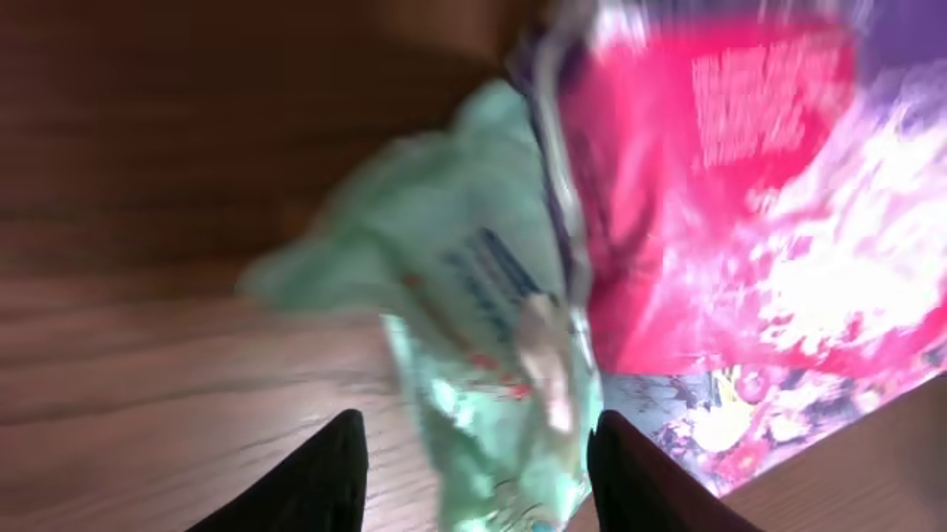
For the red packet at (x=740, y=194), give the up-or-down offset from the gripper's boresight in the wrist image. Tell me briefly. Answer: 43mm up in the tool frame.
How far must I push the gripper forward so the fingertips line up with the red packet at (x=740, y=194)? Tell me briefly. Answer: Looks like 23mm.
teleop check: sideways distance from claw to the red packet at (x=740, y=194)? Tell me briefly. Answer: Around 54mm right.
